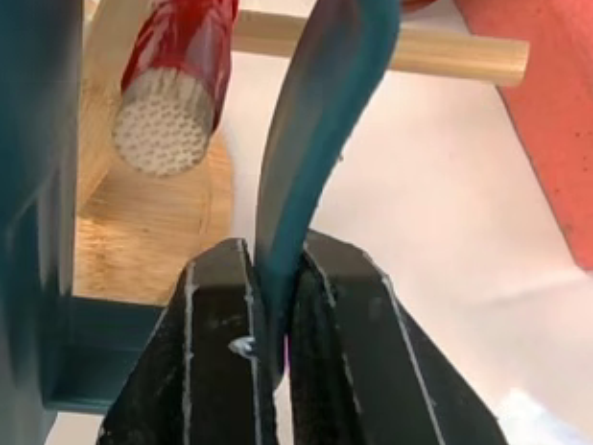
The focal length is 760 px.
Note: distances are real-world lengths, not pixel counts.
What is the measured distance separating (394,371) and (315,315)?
0.01m

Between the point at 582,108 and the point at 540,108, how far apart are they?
22 millimetres

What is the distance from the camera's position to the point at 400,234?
335 mm

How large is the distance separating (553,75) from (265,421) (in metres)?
0.31

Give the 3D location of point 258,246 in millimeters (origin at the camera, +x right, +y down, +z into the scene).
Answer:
(-5, 3, 88)

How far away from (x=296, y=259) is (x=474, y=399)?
2.4 centimetres

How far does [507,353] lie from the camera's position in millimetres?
339

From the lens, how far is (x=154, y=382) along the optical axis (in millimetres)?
69

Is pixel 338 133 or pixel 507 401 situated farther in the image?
pixel 507 401

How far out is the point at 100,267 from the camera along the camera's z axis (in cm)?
26.3

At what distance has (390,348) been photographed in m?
0.07

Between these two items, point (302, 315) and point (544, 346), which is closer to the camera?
point (302, 315)

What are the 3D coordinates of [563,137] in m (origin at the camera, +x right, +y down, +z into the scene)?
(0.115, -0.038, 0.345)

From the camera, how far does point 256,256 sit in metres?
0.09

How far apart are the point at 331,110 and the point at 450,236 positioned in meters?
0.28

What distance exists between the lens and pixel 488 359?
0.33 m

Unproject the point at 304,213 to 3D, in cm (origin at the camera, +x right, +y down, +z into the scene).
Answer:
(0.1, -0.1, 8.1)

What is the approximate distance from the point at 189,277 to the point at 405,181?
0.27 meters

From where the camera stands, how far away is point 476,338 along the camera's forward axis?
13.18 inches

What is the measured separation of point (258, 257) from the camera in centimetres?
8.8
